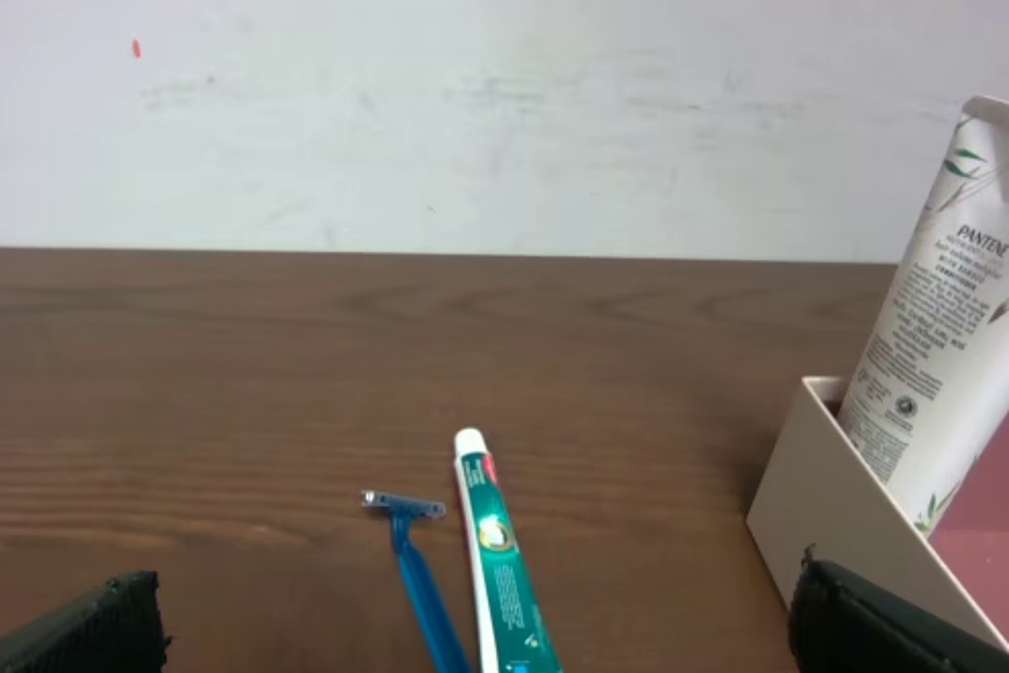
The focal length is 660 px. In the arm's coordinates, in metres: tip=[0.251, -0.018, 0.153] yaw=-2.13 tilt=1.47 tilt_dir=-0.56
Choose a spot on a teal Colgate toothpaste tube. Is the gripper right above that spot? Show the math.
Teal Colgate toothpaste tube: pixel (515, 651)
Where the gripper would land: below the picture
Gap right in the picture ≈ 0.033 m
Gap up in the picture ≈ 0.101 m
Picture right, in the arm's axes = (cos(yaw), sin(yaw)) = (cos(-2.13), sin(-2.13)) = (-0.531, -0.848)
Picture up, in the arm's axes = (-sin(yaw), cos(yaw)) = (0.848, -0.531)
Move = gap right · picture right + gap up · picture up = 0.033 · (-0.531, -0.848) + 0.101 · (0.848, -0.531) = (0.068, -0.082) m
Target = tip + move = (0.251, -0.018) + (0.068, -0.082) = (0.319, -0.100) m
Length of the move = √(0.068² + (-0.082)²) = 0.107 m
Lined up (within 0.02 m)? 0.107 ≥ 0.02, so no
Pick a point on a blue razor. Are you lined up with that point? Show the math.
Blue razor: pixel (407, 509)
Where the gripper would land: below the picture
Gap right in the picture ≈ -0.016 m
Gap up in the picture ≈ 0.184 m
Picture right, in the arm's axes = (cos(yaw), sin(yaw)) = (cos(-2.13), sin(-2.13)) = (-0.531, -0.848)
Picture up, in the arm's axes = (-sin(yaw), cos(yaw)) = (0.848, -0.531)
Move = gap right · picture right + gap up · picture up = -0.016 · (-0.531, -0.848) + 0.184 · (0.848, -0.531) = (0.165, -0.084) m
Target = tip + move = (0.251, -0.018) + (0.165, -0.084) = (0.416, -0.102) m
Length of the move = √(0.165² + (-0.084)²) = 0.185 m
Lined up (within 0.02 m)? 0.185 ≥ 0.02, so no
